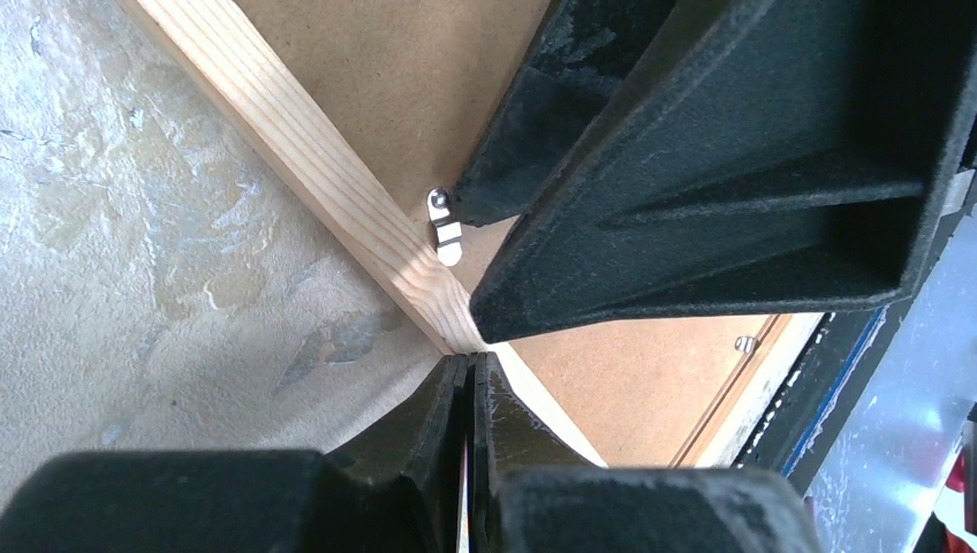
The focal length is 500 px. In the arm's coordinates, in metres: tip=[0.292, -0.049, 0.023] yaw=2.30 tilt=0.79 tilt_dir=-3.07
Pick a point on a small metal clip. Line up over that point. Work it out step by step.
Small metal clip: at (439, 210)
Spot straight below the gripper: (442, 346)
Offset right in the image ≈ -0.005 m
Offset up in the image ≈ 0.045 m
Image right, in the arm's axes = (cos(yaw), sin(yaw)) = (cos(2.30), sin(2.30)) = (-0.666, 0.746)
Image up, in the arm's axes = (-sin(yaw), cos(yaw)) = (-0.746, -0.666)
Move = offset right × image right + offset up × image up = -0.005 × (-0.666, 0.746) + 0.045 × (-0.746, -0.666) = (-0.030, -0.034) m
Target = tip + move = (0.292, -0.049) + (-0.030, -0.034) = (0.262, -0.083) m
Length of the move = √((-0.030)² + (-0.034)²) = 0.045 m
Lined up before the move (within 0.02 m)? 0.045 ≥ 0.02, so no
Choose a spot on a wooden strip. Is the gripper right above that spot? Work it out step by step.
Wooden strip: at (202, 29)
Spot straight below the gripper: (442, 346)
Offset right in the image ≈ -0.061 m
Offset up in the image ≈ 0.083 m
Image right, in the arm's axes = (cos(yaw), sin(yaw)) = (cos(2.30), sin(2.30)) = (-0.666, 0.746)
Image up, in the arm's axes = (-sin(yaw), cos(yaw)) = (-0.746, -0.666)
Move = offset right × image right + offset up × image up = -0.061 × (-0.666, 0.746) + 0.083 × (-0.746, -0.666) = (-0.021, -0.101) m
Target = tip + move = (0.292, -0.049) + (-0.021, -0.101) = (0.271, -0.150) m
Length of the move = √((-0.021)² + (-0.101)²) = 0.103 m
Lined up (within 0.02 m)? 0.103 ≥ 0.02, so no
